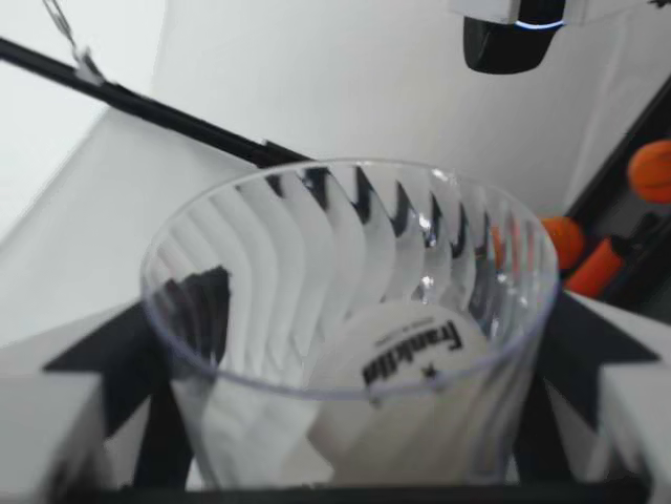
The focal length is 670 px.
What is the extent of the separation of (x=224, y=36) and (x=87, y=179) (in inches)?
9.21

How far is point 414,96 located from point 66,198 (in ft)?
1.442

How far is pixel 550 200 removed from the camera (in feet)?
2.955

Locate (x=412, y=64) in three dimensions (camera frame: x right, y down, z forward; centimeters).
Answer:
(7.1, -23.1, 84.3)

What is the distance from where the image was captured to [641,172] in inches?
25.51

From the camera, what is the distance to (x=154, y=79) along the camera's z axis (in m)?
0.803

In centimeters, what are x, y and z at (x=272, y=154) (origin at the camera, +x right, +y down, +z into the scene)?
(-10.0, -11.1, 79.8)

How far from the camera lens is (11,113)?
30.65 inches

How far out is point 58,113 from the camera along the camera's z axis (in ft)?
2.547

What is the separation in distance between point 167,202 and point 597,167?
0.539m

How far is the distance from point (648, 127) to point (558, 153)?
6.10 inches

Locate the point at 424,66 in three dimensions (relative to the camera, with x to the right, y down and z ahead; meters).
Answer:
(0.086, -0.229, 0.844)

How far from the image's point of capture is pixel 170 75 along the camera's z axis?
0.807m

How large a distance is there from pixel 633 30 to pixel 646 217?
0.327 metres

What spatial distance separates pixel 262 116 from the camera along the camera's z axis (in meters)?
0.823

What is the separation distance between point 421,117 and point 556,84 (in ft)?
0.610

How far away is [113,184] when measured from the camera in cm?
78.6

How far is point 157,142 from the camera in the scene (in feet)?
2.567
